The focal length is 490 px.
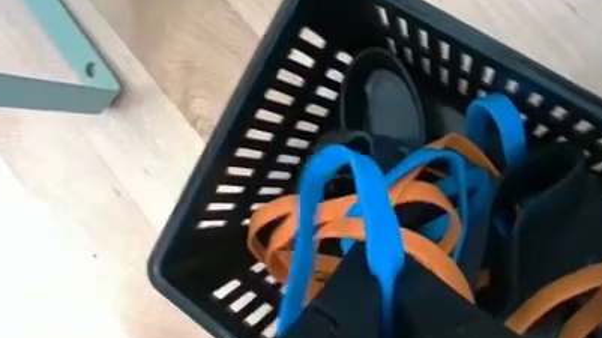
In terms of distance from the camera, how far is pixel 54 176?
0.241 meters

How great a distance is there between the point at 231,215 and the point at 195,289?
0.027m

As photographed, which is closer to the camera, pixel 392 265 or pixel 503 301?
pixel 392 265

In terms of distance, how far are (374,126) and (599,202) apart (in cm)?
7.9

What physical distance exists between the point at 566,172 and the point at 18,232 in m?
0.248

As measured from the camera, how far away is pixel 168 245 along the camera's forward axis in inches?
6.04

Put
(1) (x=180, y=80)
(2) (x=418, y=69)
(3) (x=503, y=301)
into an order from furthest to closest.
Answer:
1. (1) (x=180, y=80)
2. (2) (x=418, y=69)
3. (3) (x=503, y=301)

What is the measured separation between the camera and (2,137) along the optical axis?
25.3 centimetres

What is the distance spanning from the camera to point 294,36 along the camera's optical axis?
0.143 meters

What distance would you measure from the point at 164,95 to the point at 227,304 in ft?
0.332

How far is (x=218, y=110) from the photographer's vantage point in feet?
0.678

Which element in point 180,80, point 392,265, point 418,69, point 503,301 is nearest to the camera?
point 392,265

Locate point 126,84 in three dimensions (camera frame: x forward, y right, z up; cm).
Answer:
(22.3, -7.7, 3.7)

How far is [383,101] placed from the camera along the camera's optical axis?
17.8 centimetres

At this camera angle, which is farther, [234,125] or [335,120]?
[335,120]

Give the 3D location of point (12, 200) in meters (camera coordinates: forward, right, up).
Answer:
(0.252, -0.143, -0.016)

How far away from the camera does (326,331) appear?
66 millimetres

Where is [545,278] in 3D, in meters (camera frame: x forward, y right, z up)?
(0.139, 0.073, -0.033)

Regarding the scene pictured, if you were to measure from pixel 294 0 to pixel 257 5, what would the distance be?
6.8 centimetres

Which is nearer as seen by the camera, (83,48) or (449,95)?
(449,95)

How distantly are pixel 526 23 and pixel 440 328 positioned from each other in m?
0.131

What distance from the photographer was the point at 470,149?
0.479 feet

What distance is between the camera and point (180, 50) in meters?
0.212
